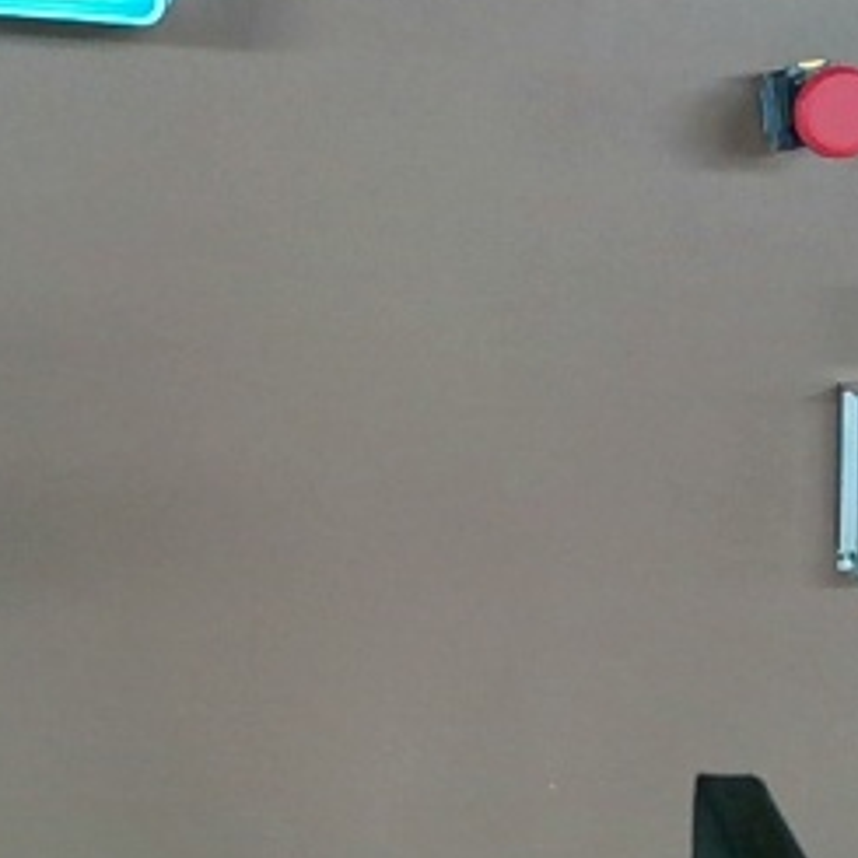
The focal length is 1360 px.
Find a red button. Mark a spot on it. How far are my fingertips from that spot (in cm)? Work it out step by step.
Where the fingertips would meet: pixel (300, 812), depth ~ 16.4 cm
Red button: pixel (845, 106), depth ~ 56.5 cm
Ahead = object depth - fingertip depth = 56.5 - 16.4 = 40.1 cm
Right of the fingertips ~ 20.2 cm
Down from the fingertips ~ -14.2 cm
Total distance = sqrt(ahead**2 + right**2 + down**2) = sqrt(40.1**2 + 20.2**2 + (-14.2)**2) = 47.1 cm
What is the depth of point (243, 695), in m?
0.688
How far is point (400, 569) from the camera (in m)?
0.677
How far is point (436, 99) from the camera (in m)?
0.637
